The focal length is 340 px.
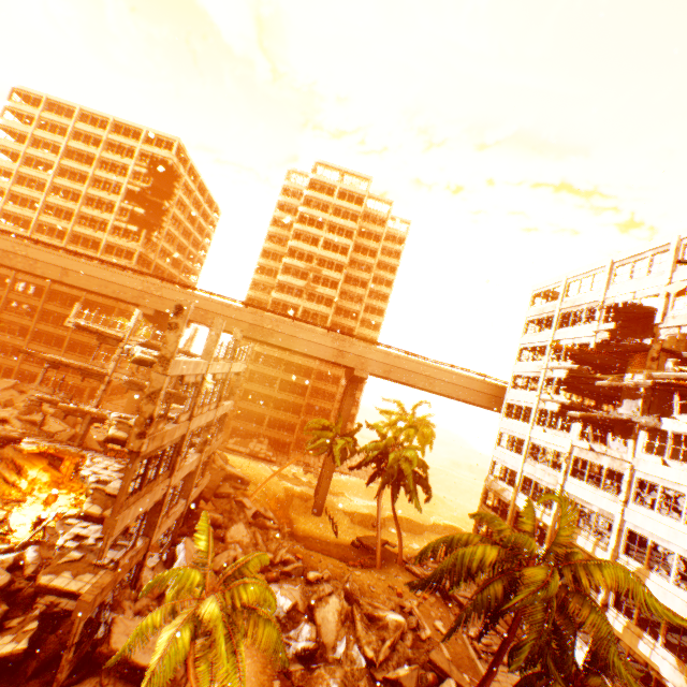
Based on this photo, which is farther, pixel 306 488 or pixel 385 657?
pixel 306 488

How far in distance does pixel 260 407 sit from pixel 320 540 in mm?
24027

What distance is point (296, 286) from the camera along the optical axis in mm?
55594

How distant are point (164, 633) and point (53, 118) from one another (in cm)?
7057

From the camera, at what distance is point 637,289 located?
24219 millimetres

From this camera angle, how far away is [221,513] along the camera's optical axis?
1091 inches

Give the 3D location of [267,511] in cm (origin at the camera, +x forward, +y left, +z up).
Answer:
(2848, 628, -1393)

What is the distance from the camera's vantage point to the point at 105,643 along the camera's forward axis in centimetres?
1344

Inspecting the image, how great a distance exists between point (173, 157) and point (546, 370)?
191ft

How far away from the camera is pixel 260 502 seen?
3375 cm

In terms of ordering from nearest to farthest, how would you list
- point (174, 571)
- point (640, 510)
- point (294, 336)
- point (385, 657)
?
point (174, 571)
point (385, 657)
point (640, 510)
point (294, 336)

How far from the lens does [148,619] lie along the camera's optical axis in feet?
33.9

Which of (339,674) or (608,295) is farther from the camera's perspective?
(608,295)

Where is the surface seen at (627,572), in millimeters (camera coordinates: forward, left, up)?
(11508, -9512, -7678)

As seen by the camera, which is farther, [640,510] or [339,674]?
[640,510]

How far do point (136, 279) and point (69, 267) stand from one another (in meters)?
6.83

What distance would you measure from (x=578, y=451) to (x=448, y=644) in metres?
16.0

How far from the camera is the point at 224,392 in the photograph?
24797 mm

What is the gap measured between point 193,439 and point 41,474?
11.7 m

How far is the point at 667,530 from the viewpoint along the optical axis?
18.1 m

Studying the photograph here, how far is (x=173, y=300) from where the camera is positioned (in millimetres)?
36469

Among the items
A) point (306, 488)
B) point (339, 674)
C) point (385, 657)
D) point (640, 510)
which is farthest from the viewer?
point (306, 488)

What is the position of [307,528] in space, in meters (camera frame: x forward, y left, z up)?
(36.41, 3.81, -19.63)
